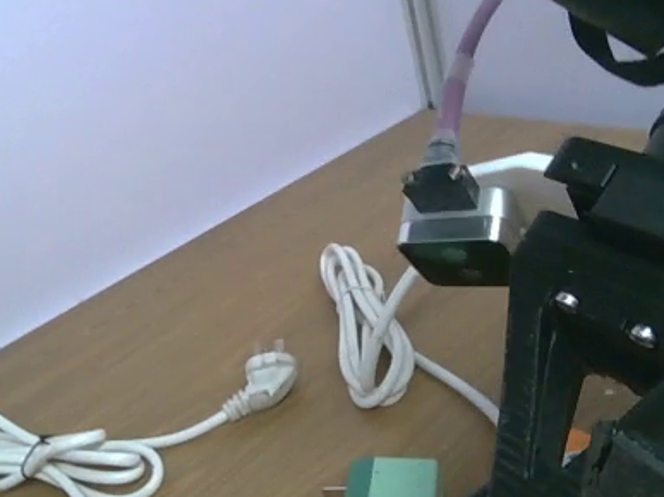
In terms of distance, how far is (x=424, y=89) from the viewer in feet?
3.00

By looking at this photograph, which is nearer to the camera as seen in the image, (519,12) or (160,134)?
(160,134)

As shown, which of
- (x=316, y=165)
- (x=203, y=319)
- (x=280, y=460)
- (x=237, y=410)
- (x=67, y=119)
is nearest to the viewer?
(x=280, y=460)

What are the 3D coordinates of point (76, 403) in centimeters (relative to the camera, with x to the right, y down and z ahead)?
(-19.4, 11.8, 49.8)

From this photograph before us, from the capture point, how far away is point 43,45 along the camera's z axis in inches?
22.90

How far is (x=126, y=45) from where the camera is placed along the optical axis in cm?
63.2

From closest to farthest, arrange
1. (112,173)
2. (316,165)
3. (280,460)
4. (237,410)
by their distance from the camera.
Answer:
1. (280,460)
2. (237,410)
3. (112,173)
4. (316,165)

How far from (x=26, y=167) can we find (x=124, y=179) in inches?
3.88

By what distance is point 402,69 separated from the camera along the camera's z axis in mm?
880

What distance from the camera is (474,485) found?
0.36m

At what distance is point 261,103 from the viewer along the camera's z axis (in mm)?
751

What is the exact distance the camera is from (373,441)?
398 mm

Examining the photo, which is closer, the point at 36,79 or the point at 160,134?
the point at 36,79

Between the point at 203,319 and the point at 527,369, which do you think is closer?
the point at 527,369

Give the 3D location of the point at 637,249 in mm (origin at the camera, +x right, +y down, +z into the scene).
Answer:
(79, 0, 182)

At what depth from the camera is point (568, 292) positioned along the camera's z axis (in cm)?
19.0

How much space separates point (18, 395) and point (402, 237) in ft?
1.35

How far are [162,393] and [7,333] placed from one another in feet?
0.76

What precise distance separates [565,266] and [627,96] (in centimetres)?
59.6

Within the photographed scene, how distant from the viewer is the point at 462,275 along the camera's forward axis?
0.851 ft

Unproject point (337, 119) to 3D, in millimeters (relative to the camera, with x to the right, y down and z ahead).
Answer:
(5, -159, 828)

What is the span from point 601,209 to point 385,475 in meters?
0.21

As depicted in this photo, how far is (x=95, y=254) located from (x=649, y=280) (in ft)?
1.91
